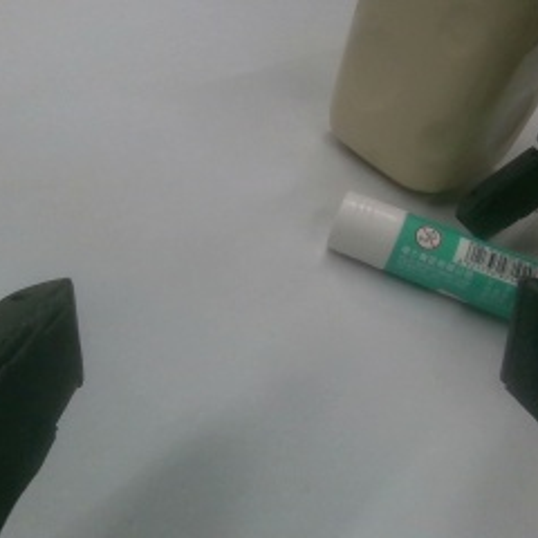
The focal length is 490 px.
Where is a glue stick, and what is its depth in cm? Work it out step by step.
Pixel: (384, 236)
Opposite edges: (439, 291), (461, 234)
Size in pixels = √((461 - 439)² + (291 - 234)²) = 61 px
Actual size ≈ 2.3 cm
Distance from the camera = focal length · actual size / size in pixels = 490 · 2.3 / 61 = 18.5 cm
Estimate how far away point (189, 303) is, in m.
0.181
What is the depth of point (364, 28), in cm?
21.7
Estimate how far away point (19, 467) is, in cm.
7.0
